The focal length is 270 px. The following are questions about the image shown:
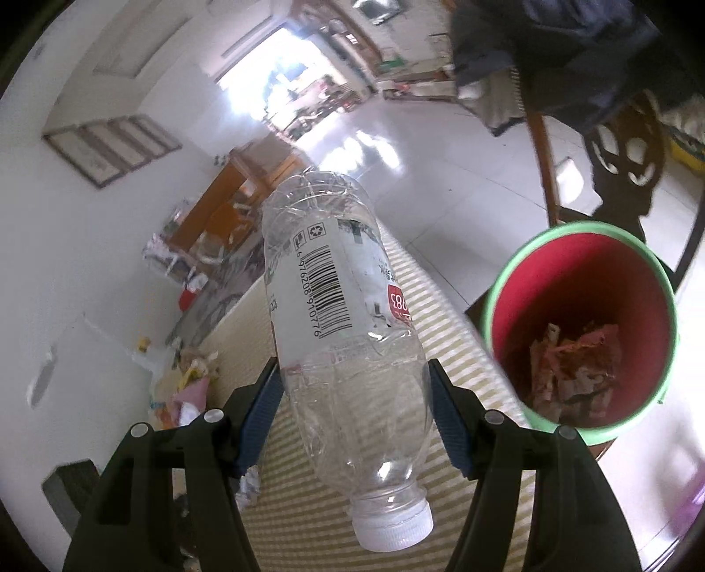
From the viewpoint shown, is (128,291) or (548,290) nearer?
(548,290)

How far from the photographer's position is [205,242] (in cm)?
82.0

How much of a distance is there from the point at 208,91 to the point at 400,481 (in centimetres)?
396.5

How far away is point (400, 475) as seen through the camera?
82 mm

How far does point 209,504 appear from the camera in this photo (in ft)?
0.126

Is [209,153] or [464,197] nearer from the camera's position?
[464,197]

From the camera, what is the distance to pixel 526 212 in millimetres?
1030

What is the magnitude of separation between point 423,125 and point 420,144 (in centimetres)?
37.5

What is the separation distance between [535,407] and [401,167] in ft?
6.516

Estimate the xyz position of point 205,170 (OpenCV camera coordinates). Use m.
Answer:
(-1.724, -1.485, 2.599)

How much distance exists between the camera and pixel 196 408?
1.095 feet

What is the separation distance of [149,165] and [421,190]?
2176mm

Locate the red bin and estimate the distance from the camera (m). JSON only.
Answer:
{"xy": [579, 322], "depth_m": 0.320}

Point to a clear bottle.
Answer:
[348, 352]

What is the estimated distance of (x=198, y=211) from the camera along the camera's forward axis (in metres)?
0.756

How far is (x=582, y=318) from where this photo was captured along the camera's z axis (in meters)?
0.313

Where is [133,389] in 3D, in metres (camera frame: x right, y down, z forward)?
(-0.736, 0.312, 0.649)

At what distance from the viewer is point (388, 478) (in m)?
0.080

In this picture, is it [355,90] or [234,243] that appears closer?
[234,243]
